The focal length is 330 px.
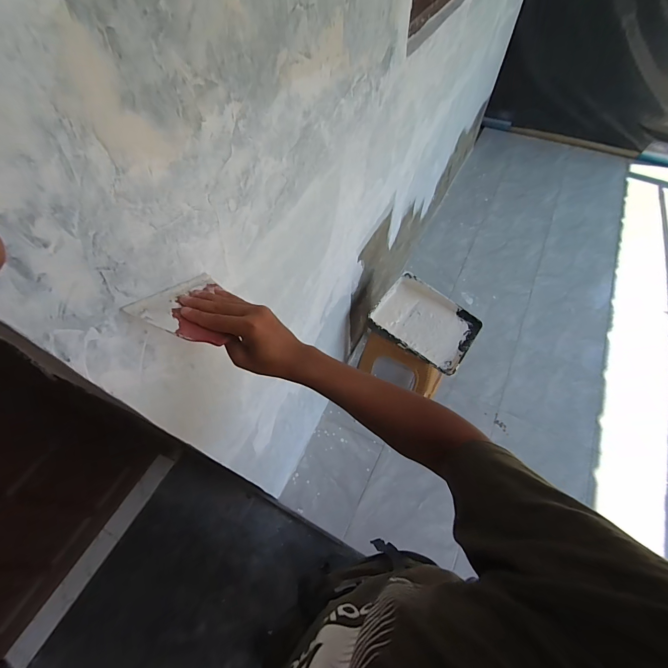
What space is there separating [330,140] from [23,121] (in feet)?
1.595

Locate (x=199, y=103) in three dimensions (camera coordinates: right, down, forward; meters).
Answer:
(-0.140, -0.240, 0.346)

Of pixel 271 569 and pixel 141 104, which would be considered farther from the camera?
pixel 271 569

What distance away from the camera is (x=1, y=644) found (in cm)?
108.7

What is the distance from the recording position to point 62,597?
119.7cm

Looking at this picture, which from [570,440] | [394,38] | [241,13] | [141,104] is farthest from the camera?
[570,440]

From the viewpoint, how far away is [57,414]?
3.590 ft

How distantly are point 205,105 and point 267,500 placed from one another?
134.0 centimetres

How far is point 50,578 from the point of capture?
1.176 metres

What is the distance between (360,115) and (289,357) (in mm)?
556

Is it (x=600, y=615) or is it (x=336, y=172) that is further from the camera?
(x=336, y=172)

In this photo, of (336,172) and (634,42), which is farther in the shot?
(634,42)

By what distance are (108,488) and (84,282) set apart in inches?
51.89

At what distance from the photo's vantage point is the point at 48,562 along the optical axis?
116.1 cm

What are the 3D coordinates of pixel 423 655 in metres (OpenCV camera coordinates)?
(0.056, 0.203, 0.210)

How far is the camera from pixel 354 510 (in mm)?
1303

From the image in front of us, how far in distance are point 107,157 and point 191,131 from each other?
0.098 meters

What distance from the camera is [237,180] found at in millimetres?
441

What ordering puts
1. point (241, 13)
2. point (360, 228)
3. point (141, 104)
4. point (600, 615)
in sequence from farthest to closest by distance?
1. point (360, 228)
2. point (241, 13)
3. point (141, 104)
4. point (600, 615)

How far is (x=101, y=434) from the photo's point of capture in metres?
1.225

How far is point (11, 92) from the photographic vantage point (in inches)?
8.70

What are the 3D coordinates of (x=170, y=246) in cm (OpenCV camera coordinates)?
(-19.0, -10.2, 38.9)

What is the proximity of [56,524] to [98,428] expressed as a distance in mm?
336
